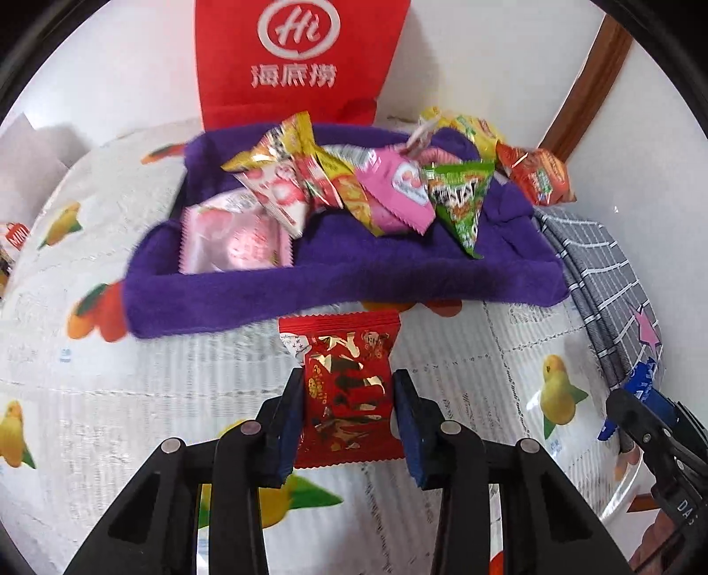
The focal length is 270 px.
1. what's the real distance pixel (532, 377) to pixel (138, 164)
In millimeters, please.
485 millimeters
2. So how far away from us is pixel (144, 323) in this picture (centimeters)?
13.7 centimeters
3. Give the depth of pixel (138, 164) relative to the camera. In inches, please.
9.1 inches
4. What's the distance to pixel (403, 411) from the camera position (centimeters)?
9.2 centimeters
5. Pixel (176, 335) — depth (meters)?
0.150 meters
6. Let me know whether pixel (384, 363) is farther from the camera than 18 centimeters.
no
